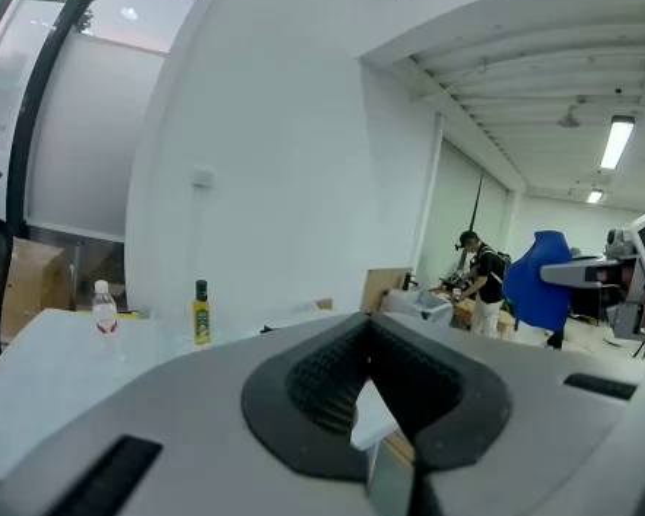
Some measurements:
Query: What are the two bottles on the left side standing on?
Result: The two bottles are standing on a white table.
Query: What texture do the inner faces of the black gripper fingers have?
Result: A bumpy, grid-like texture
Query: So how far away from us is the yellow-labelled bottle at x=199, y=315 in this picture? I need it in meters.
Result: ~0.66 m
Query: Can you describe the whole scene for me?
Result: This is a bright indoor space with white walls and a ceiling with strip lights, seen past a grey and black gripper. A white table with two bottles is on the left, near a frosted window. On the right, a person in a dark cap and black top stands near some boxes, with a blue object and robotic-looking equipment closer to the camera.
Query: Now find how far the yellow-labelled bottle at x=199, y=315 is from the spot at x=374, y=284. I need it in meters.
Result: ~1.57 m
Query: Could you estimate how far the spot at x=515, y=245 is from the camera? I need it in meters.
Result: ~3.78 m
